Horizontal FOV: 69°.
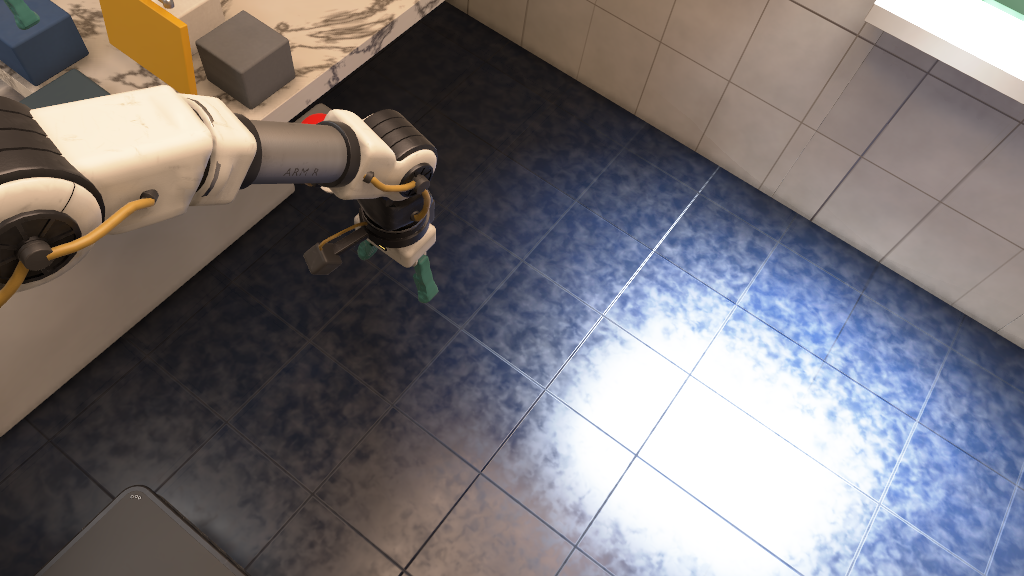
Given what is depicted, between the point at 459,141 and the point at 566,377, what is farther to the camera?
the point at 459,141

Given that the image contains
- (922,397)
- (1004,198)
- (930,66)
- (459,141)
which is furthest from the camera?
(459,141)

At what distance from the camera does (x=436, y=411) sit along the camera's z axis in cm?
199.5

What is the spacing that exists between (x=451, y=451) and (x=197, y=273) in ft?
2.947

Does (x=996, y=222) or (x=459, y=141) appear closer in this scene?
(x=996, y=222)

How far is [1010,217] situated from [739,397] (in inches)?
34.67

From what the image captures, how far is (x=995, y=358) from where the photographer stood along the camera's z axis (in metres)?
2.272

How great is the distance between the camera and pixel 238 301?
2.094 meters

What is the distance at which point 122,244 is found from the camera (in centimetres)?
179.6

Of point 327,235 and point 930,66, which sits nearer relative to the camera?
point 930,66

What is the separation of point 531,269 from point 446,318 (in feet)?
1.015

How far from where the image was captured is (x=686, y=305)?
2247 mm

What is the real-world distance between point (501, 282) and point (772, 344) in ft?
2.725

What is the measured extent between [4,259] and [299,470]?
1.586 metres

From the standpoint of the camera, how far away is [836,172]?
7.448 feet

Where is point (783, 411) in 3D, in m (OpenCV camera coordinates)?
(0.772, 0.351, 2.105)

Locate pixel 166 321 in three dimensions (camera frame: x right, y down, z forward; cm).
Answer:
(-95.2, 9.2, 204.1)

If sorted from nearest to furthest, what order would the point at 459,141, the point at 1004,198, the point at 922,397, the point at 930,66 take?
the point at 930,66 → the point at 1004,198 → the point at 922,397 → the point at 459,141

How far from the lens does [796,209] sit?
246.6cm

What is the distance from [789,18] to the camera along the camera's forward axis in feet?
6.631

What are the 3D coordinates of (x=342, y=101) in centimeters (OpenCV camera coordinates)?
(-57.4, -63.1, 250.6)

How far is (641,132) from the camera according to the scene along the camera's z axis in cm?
258.2

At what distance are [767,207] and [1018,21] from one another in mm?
901
